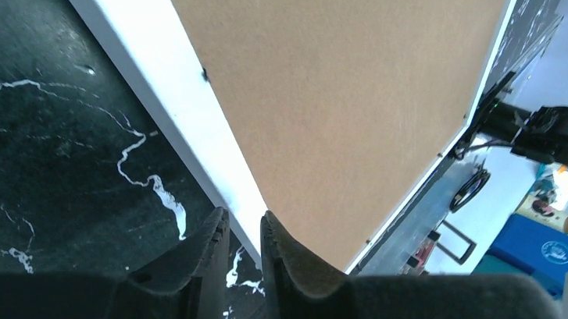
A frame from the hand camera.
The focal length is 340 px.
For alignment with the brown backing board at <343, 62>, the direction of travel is right.
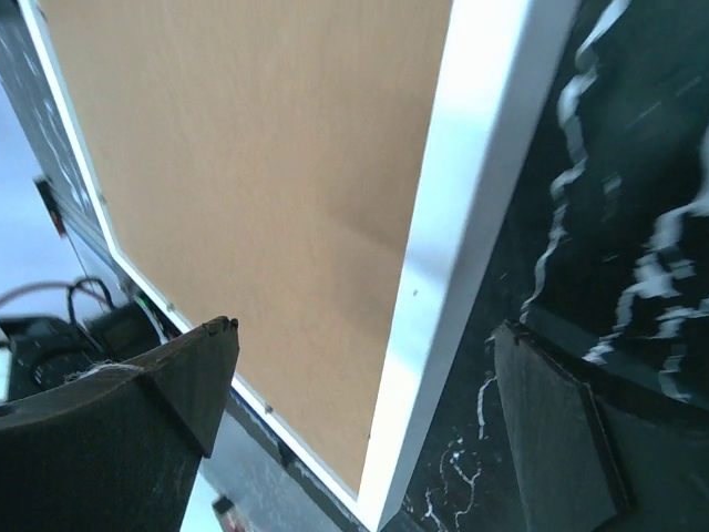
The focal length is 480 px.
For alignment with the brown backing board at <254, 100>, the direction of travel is left.
